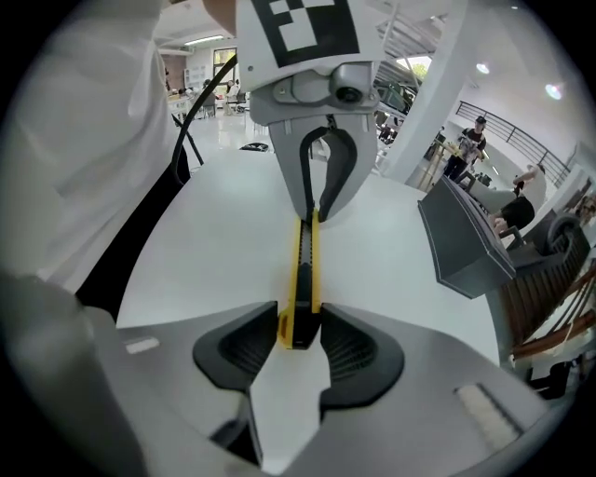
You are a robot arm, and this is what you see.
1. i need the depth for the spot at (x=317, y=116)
The depth is 9.1 cm.
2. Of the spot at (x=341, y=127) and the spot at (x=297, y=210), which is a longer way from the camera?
The farther one is the spot at (x=297, y=210).
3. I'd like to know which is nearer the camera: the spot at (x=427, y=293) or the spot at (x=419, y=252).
Looks like the spot at (x=427, y=293).
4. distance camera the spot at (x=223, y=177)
Roughly 19.8 cm from the viewpoint.
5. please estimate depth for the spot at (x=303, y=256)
Looks like 13.3 cm.
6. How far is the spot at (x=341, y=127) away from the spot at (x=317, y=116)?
My estimate is 2.1 cm.
